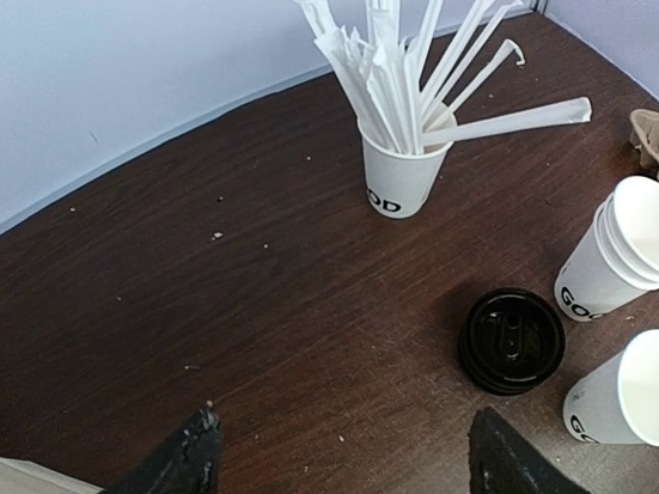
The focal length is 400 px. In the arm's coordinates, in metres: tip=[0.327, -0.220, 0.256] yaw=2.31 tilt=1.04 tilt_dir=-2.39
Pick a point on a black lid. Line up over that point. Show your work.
Black lid: at (513, 335)
Spot straight below the gripper: (351, 457)
Error right in the image ≈ 0.139 m
Error up in the image ≈ 0.092 m
Image right, in the arm's axes = (cos(yaw), sin(yaw)) = (cos(2.31), sin(2.31)) = (-0.674, 0.739)
Image up, in the arm's axes = (-sin(yaw), cos(yaw)) = (-0.739, -0.674)
Move = error right · image right + error up · image up = 0.139 · (-0.674, 0.739) + 0.092 · (-0.739, -0.674) = (-0.162, 0.041) m
Target = tip + move = (0.327, -0.220) + (-0.162, 0.041) = (0.165, -0.179) m
Distance to move = √((-0.162)² + 0.041²) = 0.167 m
Lined up before moving (within 0.02 m)? 0.167 ≥ 0.02, so no
